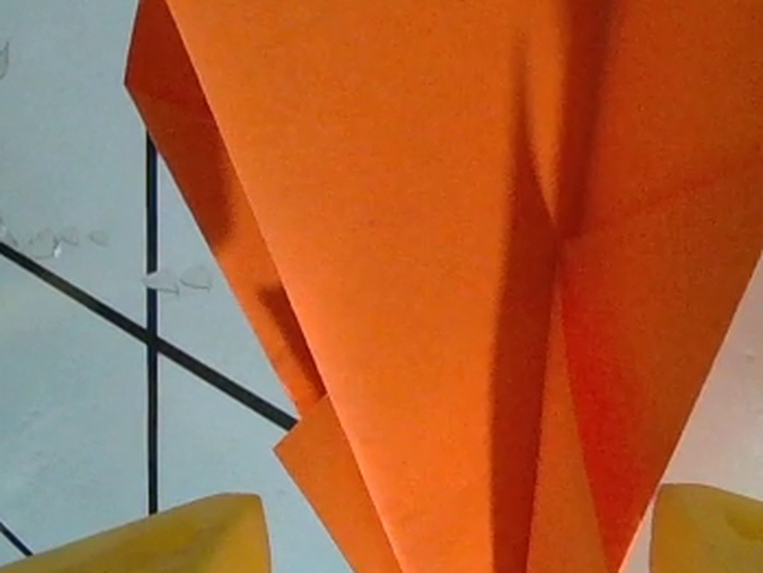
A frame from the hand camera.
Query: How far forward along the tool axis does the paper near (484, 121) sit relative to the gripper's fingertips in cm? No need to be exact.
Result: 3
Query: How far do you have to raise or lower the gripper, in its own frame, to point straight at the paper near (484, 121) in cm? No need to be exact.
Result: up: 4
